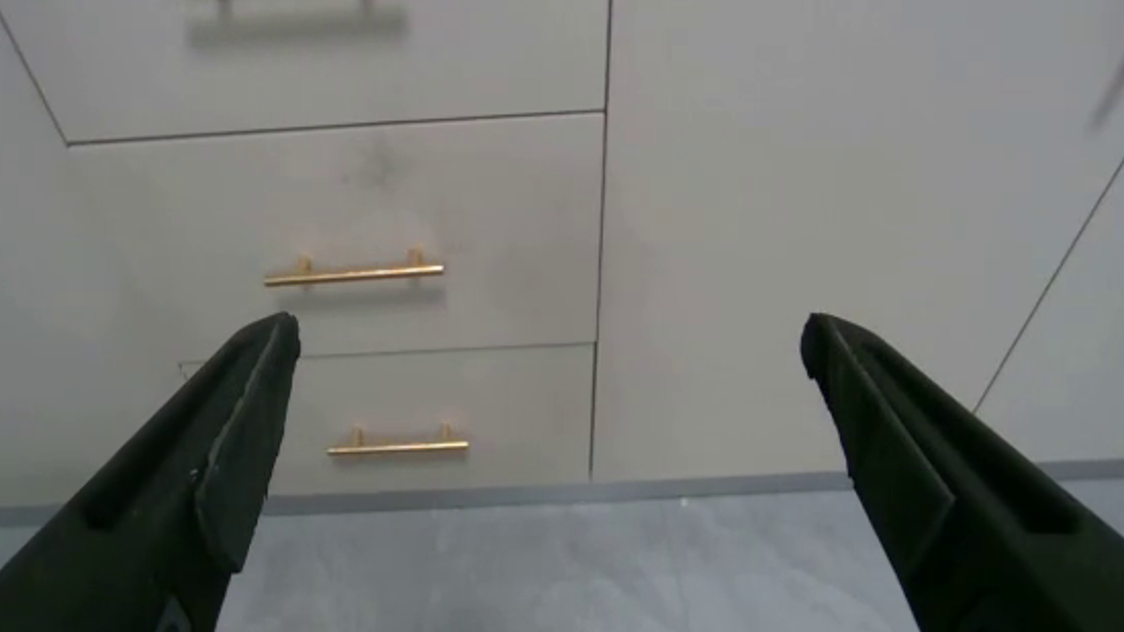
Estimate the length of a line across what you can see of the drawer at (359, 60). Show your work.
Real size ≈ 38.2 cm
Edge pixels: (25, 60), (603, 60)
Apparent size = 603 - 25 = 578 px
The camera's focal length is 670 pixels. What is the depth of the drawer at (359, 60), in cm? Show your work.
Distance = focal length * real size / apparent size = 670 * 38.2 / 578 = 44.3 cm
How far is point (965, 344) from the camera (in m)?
0.625
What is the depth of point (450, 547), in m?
0.812
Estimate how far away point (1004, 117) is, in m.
0.473
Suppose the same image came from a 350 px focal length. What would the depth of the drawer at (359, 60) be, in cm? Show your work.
Distance = focal length * real size / apparent size = 350 * 38.2 / 578 = 23.1 cm
